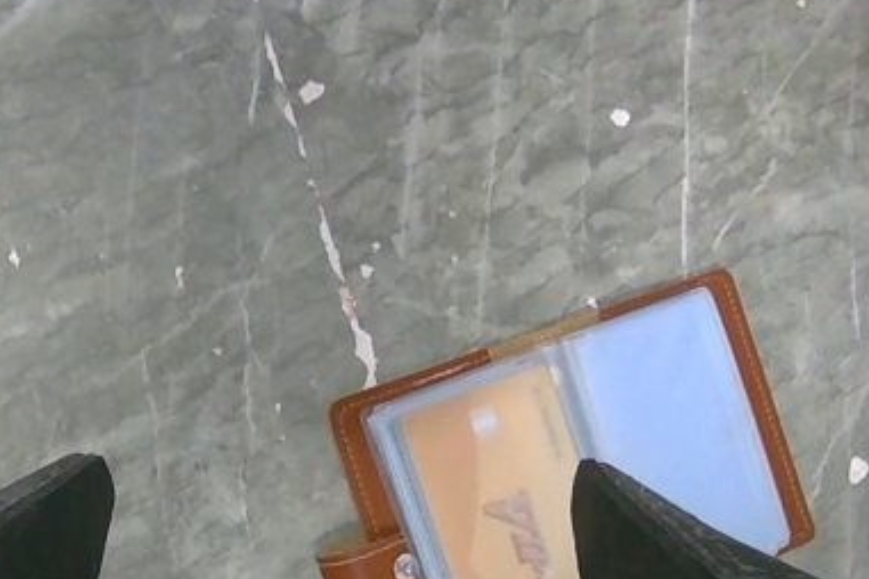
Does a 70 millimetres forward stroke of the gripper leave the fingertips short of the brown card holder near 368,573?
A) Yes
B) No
B
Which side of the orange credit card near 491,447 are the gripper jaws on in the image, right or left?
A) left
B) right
A
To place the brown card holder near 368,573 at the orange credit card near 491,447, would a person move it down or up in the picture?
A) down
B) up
B
